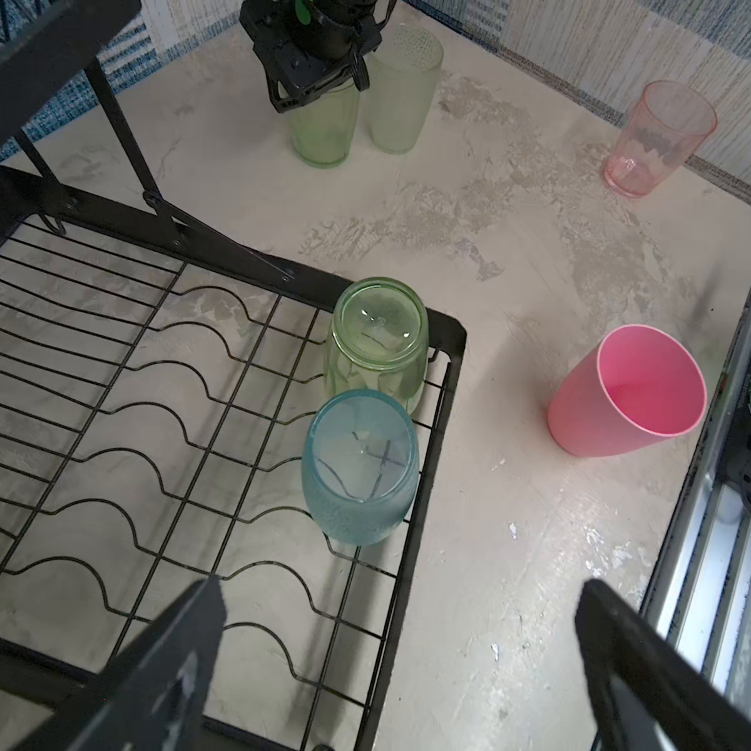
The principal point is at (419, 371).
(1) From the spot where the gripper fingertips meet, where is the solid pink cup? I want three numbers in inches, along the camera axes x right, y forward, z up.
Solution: [7.8, 10.1, 0.9]
